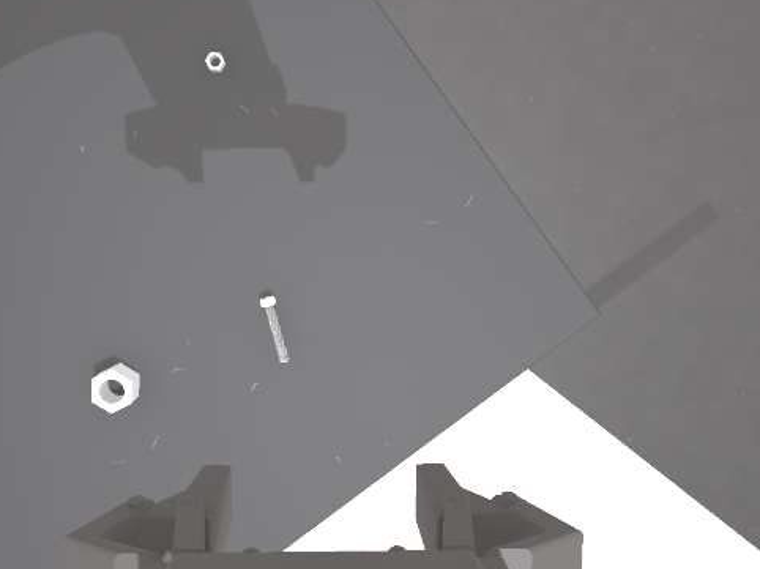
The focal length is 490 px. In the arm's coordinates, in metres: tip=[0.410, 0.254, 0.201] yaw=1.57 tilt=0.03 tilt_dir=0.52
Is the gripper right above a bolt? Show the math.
Bolt: pixel (275, 327)
Where the gripper would land: (318, 319)
Gap right in the image ≈ -0.036 m
Gap up in the image ≈ -0.004 m
Image right, in the arm's axes = (cos(yaw), sin(yaw)) = (cos(1.57), sin(1.57)) = (0.001, 1.000)
Image up, in the arm's axes = (-sin(yaw), cos(yaw)) = (-1.000, 0.001)
Move = gap right · image right + gap up · image up = -0.036 · (0.001, 1.000) + (-0.004) · (-1.000, 0.001) = (0.004, -0.036) m
New position = tip + move = (0.410, 0.254) + (0.004, -0.036) = (0.414, 0.218) m
Length of the move = √(0.004² + (-0.036)²) = 0.036 m
Lined up (within 0.02 m)? 0.036 ≥ 0.02, so no
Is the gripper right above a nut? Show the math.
Nut: pixel (108, 396)
Where the gripper would land: (318, 319)
Gap right in the image ≈ -0.174 m
Gap up in the image ≈ -0.061 m
Image right, in the arm's axes = (cos(yaw), sin(yaw)) = (cos(1.57), sin(1.57)) = (0.001, 1.000)
Image up, in the arm's axes = (-sin(yaw), cos(yaw)) = (-1.000, 0.001)
Move = gap right · image right + gap up · image up = -0.174 · (0.001, 1.000) + (-0.061) · (-1.000, 0.001) = (0.061, -0.174) m
New position = tip + move = (0.410, 0.254) + (0.061, -0.174) = (0.471, 0.080) m
Length of the move = √(0.061² + (-0.174)²) = 0.184 m
Lined up (within 0.02 m)? 0.184 ≥ 0.02, so no
